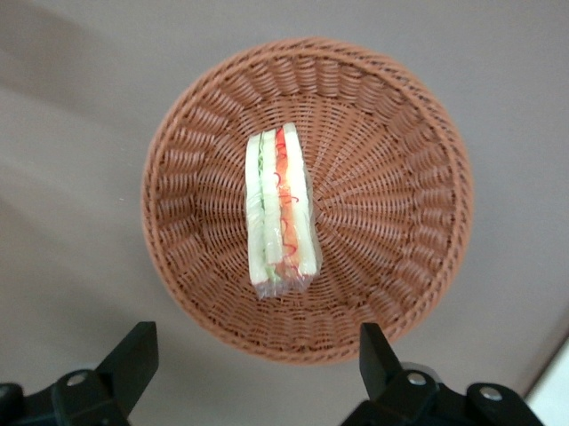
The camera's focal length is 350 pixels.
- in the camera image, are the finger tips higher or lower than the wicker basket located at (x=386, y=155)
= lower
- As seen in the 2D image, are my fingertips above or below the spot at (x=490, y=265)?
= below
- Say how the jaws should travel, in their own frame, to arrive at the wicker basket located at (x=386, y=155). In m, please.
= right: 0.109, then up: 0.083, then forward: 0.183
